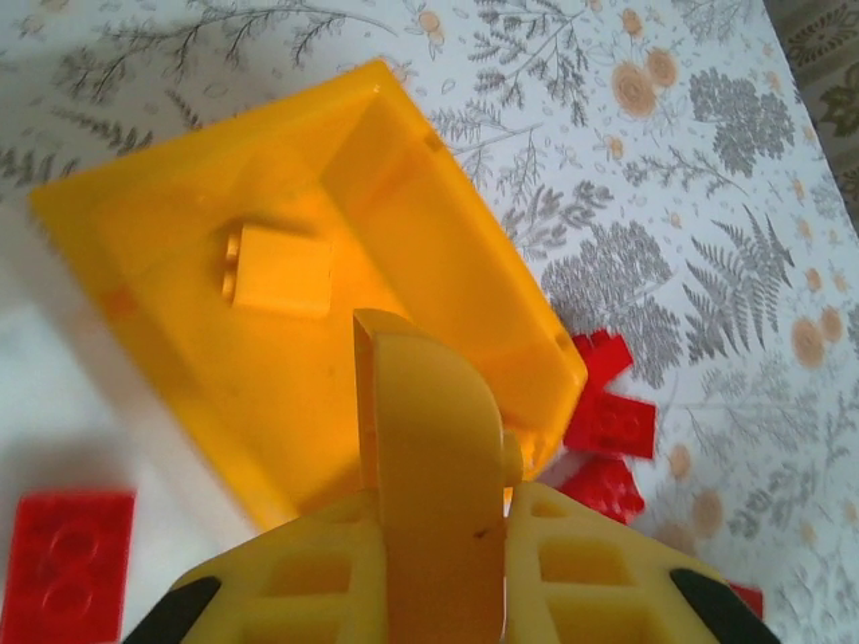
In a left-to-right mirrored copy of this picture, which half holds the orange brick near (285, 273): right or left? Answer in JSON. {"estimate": "right"}
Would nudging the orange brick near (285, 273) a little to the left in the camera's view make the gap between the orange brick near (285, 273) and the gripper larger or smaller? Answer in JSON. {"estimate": "larger"}
